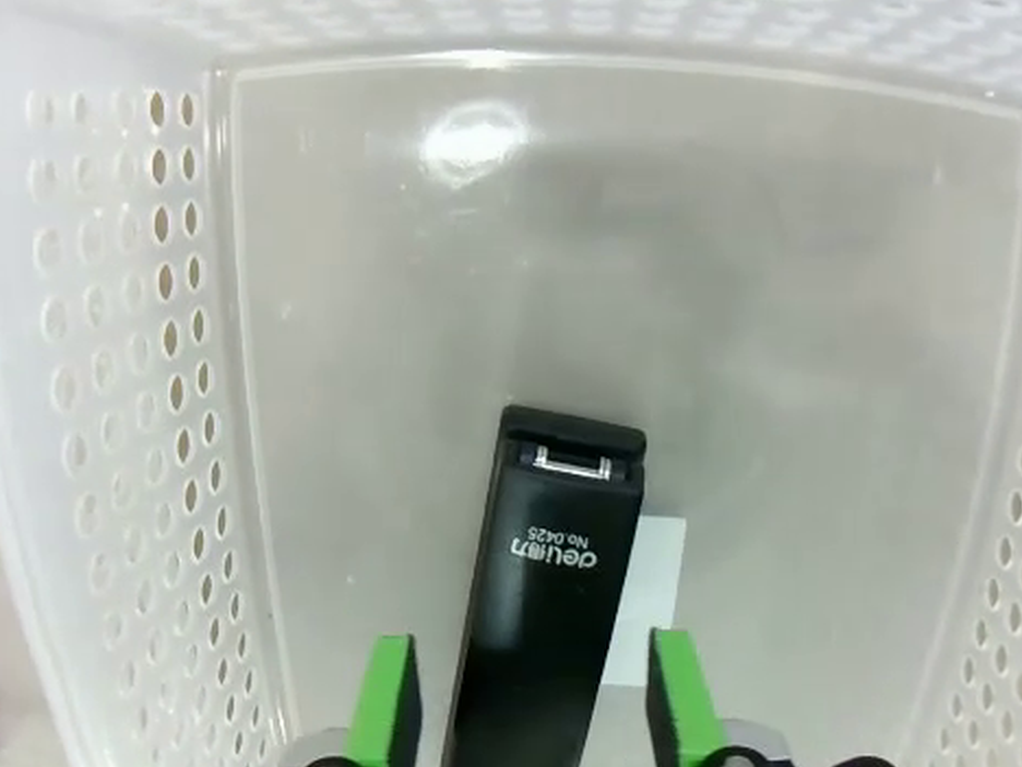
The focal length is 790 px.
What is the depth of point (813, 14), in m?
0.116
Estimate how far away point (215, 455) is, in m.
0.177
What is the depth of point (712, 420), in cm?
17.6
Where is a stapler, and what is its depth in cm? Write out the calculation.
Location: (531, 687)
Edge pixels: (462, 658), (600, 682)
Apparent span = sqrt((600 - 462)^2 + (682 - 658)^2) = 140 px
Physical span: about 2.8 cm
Distance from the camera = focal length * physical span / apparent span = 790 * 2.8 / 140 = 15.8 cm
